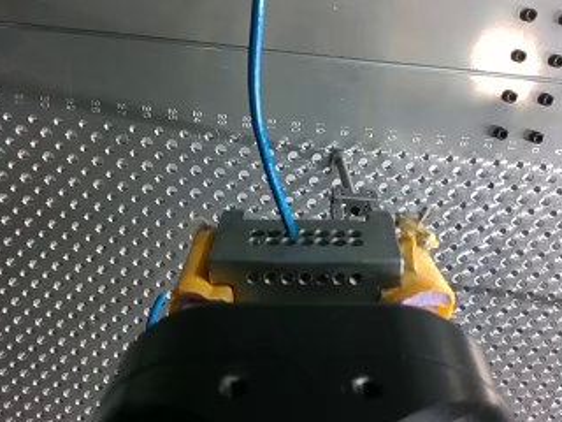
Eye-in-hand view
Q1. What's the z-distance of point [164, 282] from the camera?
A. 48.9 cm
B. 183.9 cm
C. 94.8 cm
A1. A. 48.9 cm

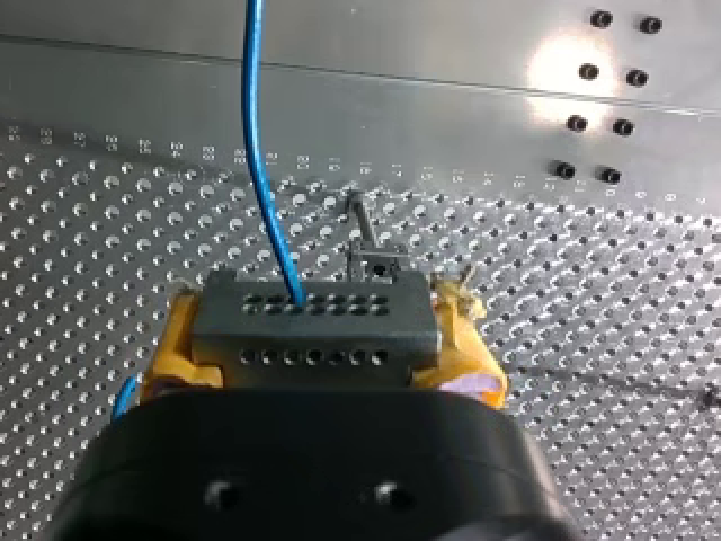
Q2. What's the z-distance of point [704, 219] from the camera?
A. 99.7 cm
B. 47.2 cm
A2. B. 47.2 cm

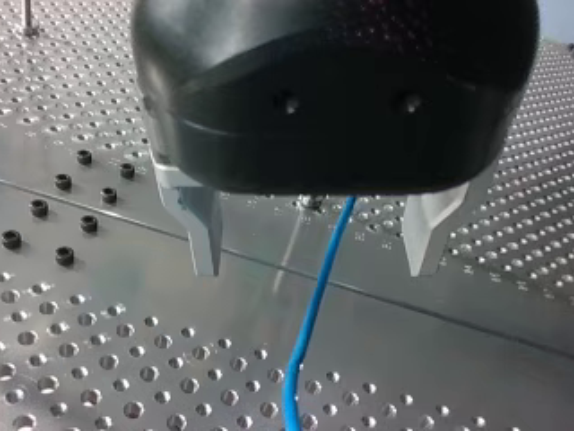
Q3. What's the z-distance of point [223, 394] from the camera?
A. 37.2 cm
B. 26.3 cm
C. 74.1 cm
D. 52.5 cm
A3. B. 26.3 cm

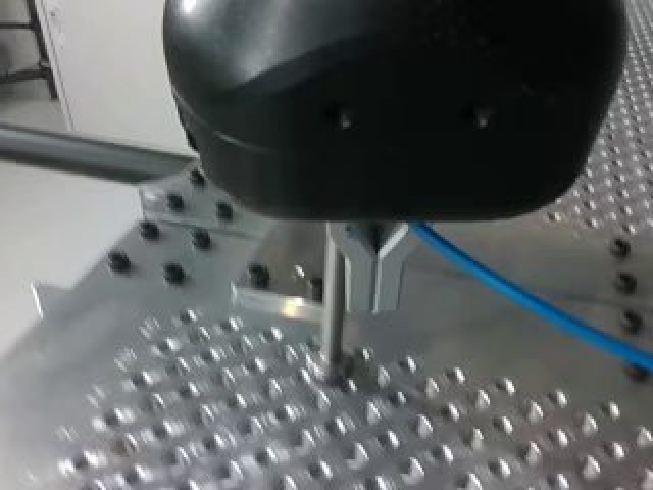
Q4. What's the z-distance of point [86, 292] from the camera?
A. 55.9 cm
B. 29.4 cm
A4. B. 29.4 cm

